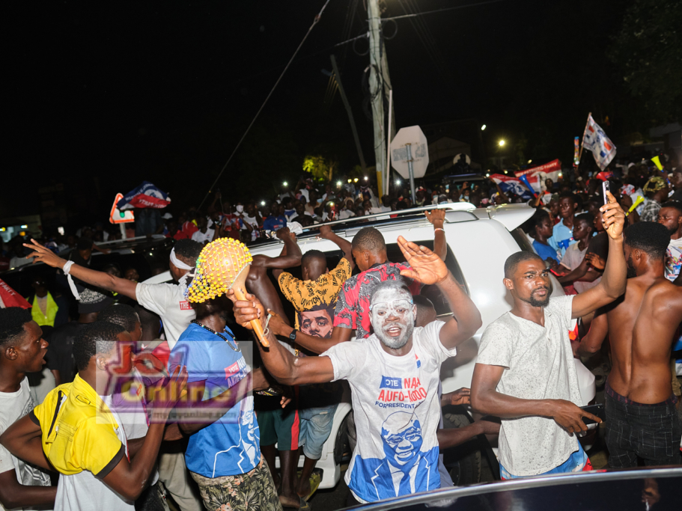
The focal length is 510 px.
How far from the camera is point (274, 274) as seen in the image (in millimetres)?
4549

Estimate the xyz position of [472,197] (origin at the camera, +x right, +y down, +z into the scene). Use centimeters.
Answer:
(416, -182, 1606)

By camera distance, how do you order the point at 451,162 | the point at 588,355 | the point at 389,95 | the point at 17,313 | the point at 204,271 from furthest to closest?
1. the point at 451,162
2. the point at 389,95
3. the point at 588,355
4. the point at 17,313
5. the point at 204,271

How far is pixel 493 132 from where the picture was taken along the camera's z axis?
68.9 meters

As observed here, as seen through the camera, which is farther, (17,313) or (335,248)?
(335,248)

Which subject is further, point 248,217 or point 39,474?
point 248,217

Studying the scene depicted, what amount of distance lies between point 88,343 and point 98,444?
49 cm

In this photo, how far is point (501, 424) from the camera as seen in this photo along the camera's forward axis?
3.09 meters

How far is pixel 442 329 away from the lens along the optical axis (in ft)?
9.38

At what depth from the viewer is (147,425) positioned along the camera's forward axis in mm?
2860

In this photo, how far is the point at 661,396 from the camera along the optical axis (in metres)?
3.25

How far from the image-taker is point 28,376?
3774 millimetres

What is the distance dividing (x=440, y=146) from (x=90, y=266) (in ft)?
216

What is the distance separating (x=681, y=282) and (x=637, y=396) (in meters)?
2.47

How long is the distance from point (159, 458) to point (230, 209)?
12710 millimetres

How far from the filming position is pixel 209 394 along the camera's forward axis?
2.80 m

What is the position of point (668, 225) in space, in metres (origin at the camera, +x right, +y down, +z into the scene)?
(3.70, -0.34, 5.70)

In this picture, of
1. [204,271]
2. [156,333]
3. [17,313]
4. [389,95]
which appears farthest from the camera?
[389,95]

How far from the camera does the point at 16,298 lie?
4.45 meters

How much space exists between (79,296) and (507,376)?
3.94 meters

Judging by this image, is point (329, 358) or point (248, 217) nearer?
point (329, 358)

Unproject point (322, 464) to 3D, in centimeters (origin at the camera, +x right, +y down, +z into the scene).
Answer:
(-15, 170, 418)

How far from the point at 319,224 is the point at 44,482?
332 centimetres
